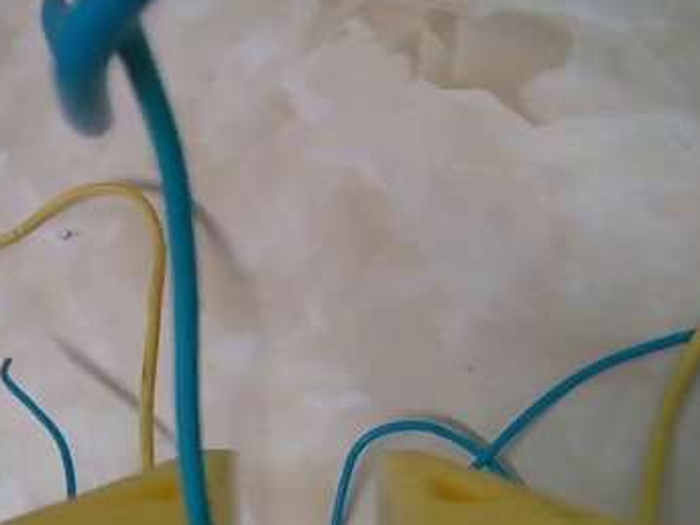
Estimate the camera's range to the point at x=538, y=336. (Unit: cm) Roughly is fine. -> 17 cm
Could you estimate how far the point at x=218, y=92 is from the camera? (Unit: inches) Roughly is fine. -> 9 in
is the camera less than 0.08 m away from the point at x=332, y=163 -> no
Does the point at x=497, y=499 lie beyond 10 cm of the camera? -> no
